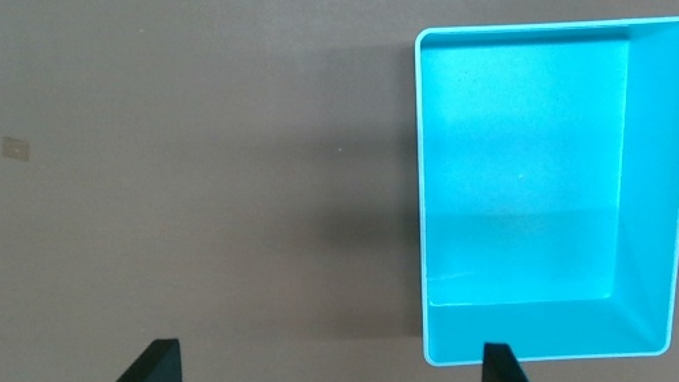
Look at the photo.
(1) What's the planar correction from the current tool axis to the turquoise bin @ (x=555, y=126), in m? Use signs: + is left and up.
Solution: [-0.212, 0.060]
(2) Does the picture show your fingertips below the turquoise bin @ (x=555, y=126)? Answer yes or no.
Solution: Yes
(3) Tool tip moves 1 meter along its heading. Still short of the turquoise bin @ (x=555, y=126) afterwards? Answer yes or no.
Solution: No
